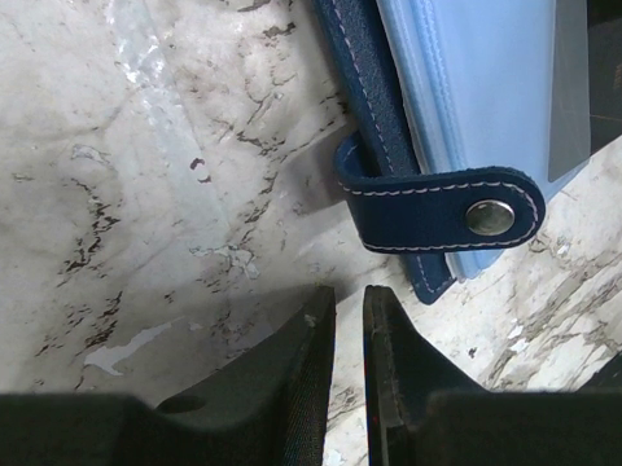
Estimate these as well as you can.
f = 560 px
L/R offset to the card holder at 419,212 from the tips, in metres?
Right by 0.016 metres

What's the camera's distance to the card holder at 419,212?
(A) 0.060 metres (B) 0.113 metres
(B)

